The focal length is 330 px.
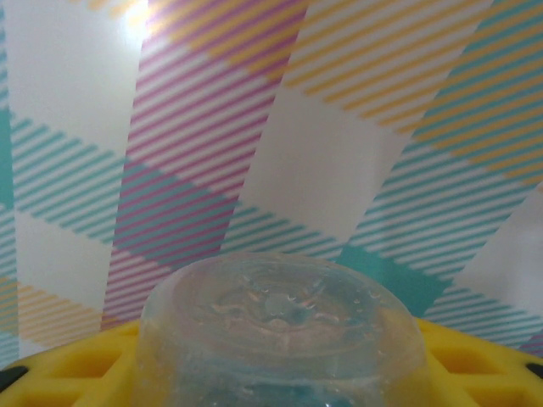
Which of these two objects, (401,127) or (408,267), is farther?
(408,267)

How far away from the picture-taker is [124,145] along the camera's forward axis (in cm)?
23.6

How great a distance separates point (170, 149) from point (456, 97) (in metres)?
0.184

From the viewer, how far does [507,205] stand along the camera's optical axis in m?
0.219

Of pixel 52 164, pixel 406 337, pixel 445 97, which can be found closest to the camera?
pixel 406 337

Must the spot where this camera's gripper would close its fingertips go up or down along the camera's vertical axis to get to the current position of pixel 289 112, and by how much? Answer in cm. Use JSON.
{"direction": "up", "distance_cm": 9.3}

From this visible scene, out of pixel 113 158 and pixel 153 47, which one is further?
pixel 113 158

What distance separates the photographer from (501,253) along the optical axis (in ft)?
0.777

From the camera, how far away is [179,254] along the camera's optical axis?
0.277m

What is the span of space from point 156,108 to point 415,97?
6.40 inches

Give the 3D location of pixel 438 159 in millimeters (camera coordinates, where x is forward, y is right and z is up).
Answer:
(211, 109, 29)

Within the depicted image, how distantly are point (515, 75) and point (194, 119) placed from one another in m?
0.190

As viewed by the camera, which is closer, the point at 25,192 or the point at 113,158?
the point at 113,158

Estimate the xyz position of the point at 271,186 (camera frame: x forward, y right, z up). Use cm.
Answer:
(23.6, 0.3, 1.3)

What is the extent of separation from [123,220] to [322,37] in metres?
0.199

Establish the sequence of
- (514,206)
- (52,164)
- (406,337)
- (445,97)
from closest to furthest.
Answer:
(406,337) < (445,97) < (514,206) < (52,164)

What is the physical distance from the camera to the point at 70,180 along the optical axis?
10.11 inches

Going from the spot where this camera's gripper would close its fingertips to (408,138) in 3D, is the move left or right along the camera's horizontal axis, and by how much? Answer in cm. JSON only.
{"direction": "right", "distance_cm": 8.7}

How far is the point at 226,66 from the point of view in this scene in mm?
201

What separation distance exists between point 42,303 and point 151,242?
15.6 cm

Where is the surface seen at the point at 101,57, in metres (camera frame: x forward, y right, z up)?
(0.208, -0.105, 0.093)

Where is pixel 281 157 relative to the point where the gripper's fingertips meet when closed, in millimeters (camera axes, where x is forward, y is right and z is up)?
(132, 8, 67)

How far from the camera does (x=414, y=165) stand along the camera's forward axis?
215mm

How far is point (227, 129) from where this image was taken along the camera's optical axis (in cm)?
22.0

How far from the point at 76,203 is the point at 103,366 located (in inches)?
9.14

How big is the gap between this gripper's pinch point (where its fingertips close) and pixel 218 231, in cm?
17.3

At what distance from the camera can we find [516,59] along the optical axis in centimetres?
18.0
